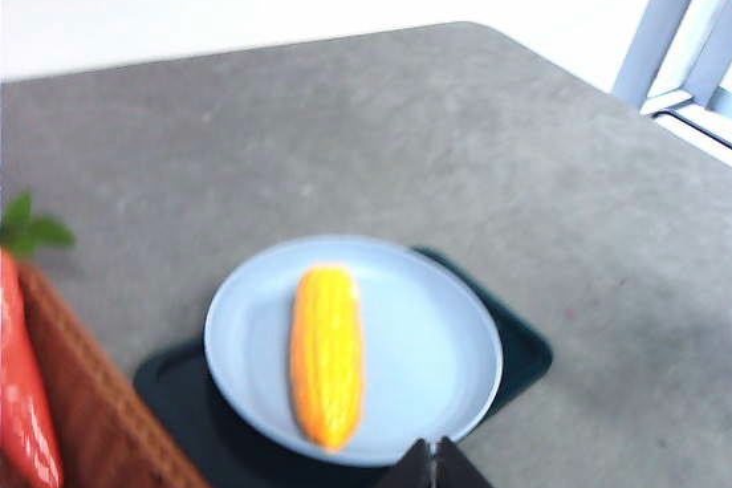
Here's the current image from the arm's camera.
the orange-yellow corn aperture needed: 4.7 centimetres
closest between the red-orange carrot and the orange-yellow corn: the red-orange carrot
farther item, the light-blue plate vs the flat black tray: the light-blue plate
